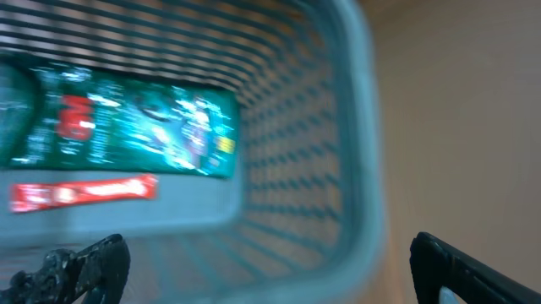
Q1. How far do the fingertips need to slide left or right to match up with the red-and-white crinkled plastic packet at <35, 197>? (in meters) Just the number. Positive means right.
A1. -0.286

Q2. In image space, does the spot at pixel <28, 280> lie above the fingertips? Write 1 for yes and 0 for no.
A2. 0

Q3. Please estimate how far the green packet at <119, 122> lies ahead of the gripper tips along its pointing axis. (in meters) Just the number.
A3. 0.281

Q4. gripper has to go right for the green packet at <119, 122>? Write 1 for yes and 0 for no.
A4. 0

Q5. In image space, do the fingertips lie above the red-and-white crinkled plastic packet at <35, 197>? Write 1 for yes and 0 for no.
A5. 0

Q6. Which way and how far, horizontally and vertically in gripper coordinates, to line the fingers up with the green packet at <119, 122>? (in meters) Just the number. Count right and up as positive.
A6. [-0.207, -0.055]

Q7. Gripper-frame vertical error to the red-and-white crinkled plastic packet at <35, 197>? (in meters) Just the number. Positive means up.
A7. -0.121

